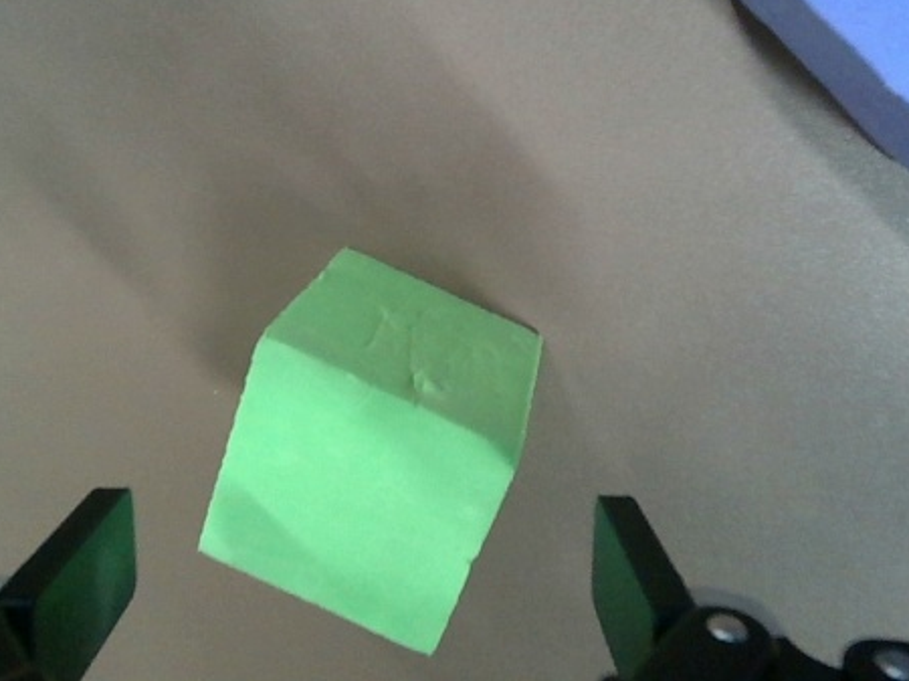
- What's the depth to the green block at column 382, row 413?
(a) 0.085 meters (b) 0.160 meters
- b
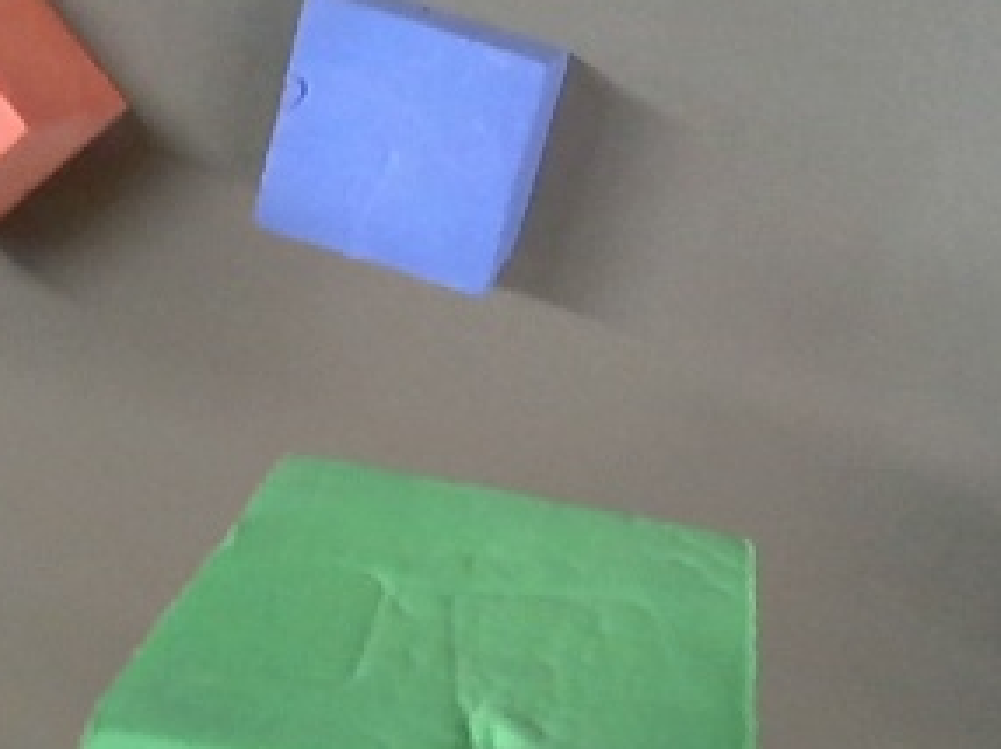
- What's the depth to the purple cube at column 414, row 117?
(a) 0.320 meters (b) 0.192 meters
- a
